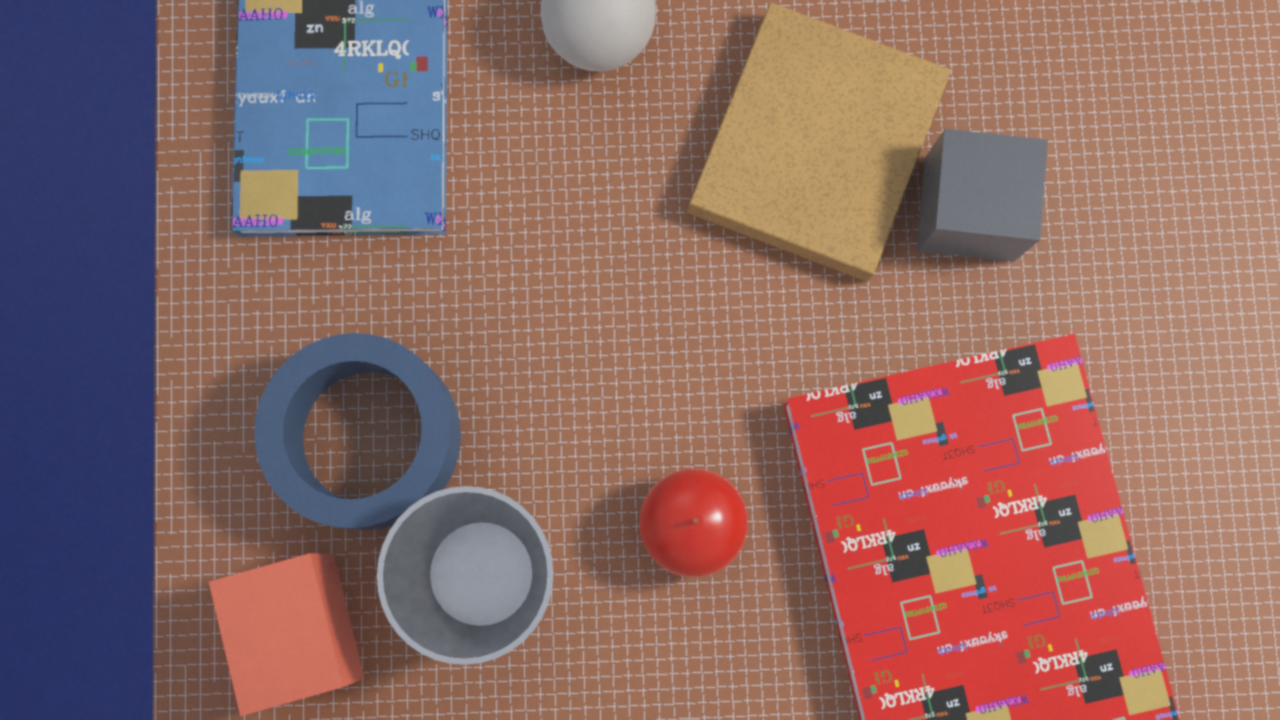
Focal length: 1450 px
What's the range from the camera to the cube at pixel (x=982, y=195) (centimetres)? Roughly is fine.
80 cm
Tell me how far it is between the box at pixel (x=819, y=142) and the cube at pixel (x=982, y=195). Answer in centimetres. Roughly is fine.
10 cm
What's the distance to the surface at (x=857, y=124) from the camera position (centimetres)? Roughly is fine.
84 cm
